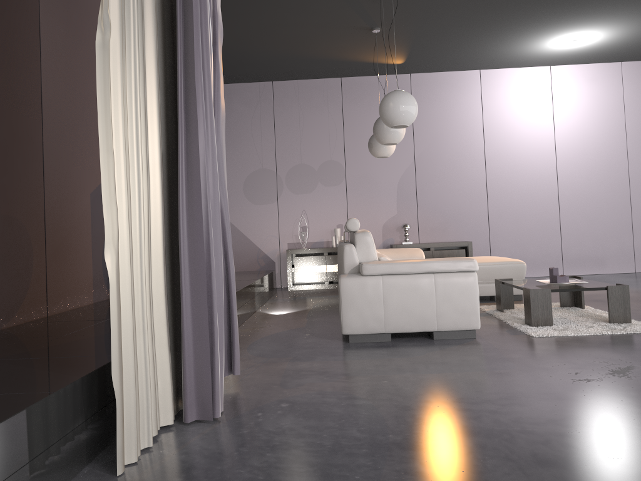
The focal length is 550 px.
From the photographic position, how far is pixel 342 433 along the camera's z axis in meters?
2.06

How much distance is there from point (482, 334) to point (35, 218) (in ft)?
9.97

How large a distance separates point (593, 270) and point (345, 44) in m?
4.69

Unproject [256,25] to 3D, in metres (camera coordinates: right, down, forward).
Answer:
(-0.69, -2.00, 5.93)

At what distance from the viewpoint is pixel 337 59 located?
7215mm

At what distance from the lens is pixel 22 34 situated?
3.40m

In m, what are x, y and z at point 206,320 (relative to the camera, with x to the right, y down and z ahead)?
(-0.46, 0.44, 2.24)

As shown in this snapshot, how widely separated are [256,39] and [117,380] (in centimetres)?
522

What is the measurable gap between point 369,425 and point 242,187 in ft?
20.2

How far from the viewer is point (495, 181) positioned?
791 centimetres

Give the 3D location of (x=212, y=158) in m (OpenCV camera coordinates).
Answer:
(-0.48, -0.24, 2.44)

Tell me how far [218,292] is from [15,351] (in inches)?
35.5

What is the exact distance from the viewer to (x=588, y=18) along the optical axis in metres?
6.16

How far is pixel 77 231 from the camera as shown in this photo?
13.1ft

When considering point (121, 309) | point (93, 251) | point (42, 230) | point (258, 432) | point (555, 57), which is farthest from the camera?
point (555, 57)

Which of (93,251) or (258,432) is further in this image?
(93,251)

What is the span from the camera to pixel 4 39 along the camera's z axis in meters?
3.21

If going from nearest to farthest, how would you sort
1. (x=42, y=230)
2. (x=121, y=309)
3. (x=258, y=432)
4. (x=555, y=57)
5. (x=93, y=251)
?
(x=121, y=309)
(x=258, y=432)
(x=42, y=230)
(x=93, y=251)
(x=555, y=57)

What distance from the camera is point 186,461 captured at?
1.86 m

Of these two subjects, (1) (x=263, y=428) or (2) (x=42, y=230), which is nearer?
(1) (x=263, y=428)

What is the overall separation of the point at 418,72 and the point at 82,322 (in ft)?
20.1

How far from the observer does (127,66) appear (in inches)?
79.5

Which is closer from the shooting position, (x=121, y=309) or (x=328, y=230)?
(x=121, y=309)
